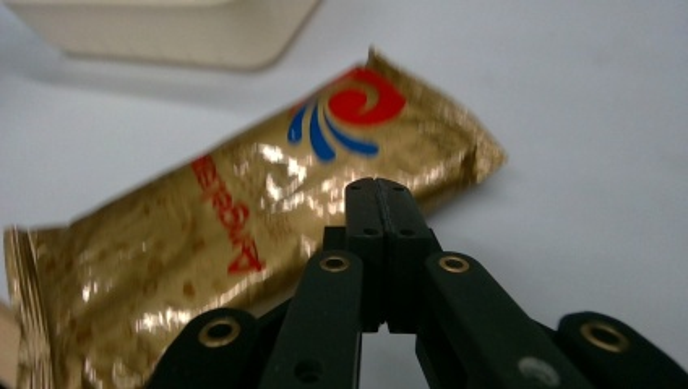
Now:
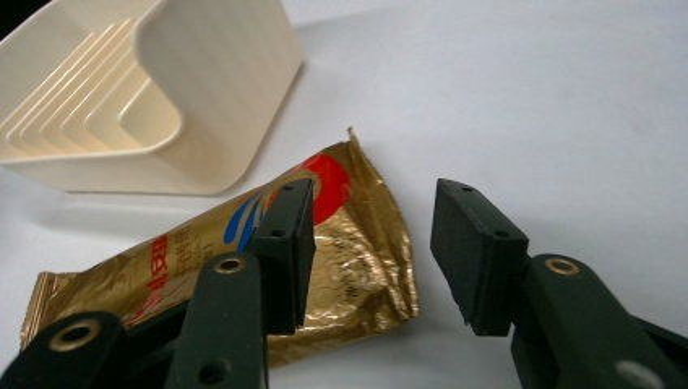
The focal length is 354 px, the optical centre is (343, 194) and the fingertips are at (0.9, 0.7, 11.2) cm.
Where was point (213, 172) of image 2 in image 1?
[257, 41]
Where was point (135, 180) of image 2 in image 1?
[172, 43]
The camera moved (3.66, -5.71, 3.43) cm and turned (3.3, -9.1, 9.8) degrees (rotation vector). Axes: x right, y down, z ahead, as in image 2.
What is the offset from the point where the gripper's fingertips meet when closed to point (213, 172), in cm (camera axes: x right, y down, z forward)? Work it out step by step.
Match in image 1: (257, 41)
Lens distortion: small
Corrected for the turn = (257, 41) rotated by (-3.3, 9.1, -9.8) degrees = (294, 80)
Parallax in y = 80 - 172 = -92 px
Pixels from centre = 80 - 194 = -114 px
Depth = (focal length · move down - pixels from centre · move ahead) / parallax = (354 · (-5.71) - (-114) · 3.43) / (-92) = (-2021.34 - (-391.02)) / (-92) = -1630.32 / (-92) = 17.7 cm
Right of the camera = (x - centre x) · depth / focal length = (213 - 343) · 17.7 / 354 = -6.5 cm
Down from the camera = (y - centre y) · depth / focal length = (172 - 194) · 17.7 / 354 = -1.1 cm
From the fingertips = (right, down, depth) - fingertips = (-6.5, -1.1, 17.7) - (0.9, 0.7, 11.2) = (-7.4, -1.8, 6.5) cm
Between the fingers? no
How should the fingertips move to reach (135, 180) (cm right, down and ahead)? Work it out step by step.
Match in image 1: (172, 43)
Lens distortion: small
Corrected for the turn = (172, 43) rotated by (-3.3, 9.1, -9.8) degrees = (220, 99)
Parallax in x = 220 - 135 = 85 px
Pixels from centre = 220 - 343 = -123 px
Depth = (focal length · move right - pixels from centre · move ahead) / parallax = (354 · 3.66 - (-123) · 3.43) / 85 = (1295.64 - (-421.89)) / 85 = 1717.53 / 85 = 20.2 cm
Right of the camera = (x - centre x) · depth / focal length = (135 - 343) · 20.2 / 354 = -11.9 cm
Down from the camera = (y - centre y) · depth / focal length = (180 - 194) · 20.2 / 354 = -0.8 cm
From the fingertips = (right, down, depth) - fingertips = (-11.9, -0.8, 20.2) - (0.9, 0.7, 11.2) = (-12.8, -1.5, 9.0) cm
Between the fingers? no
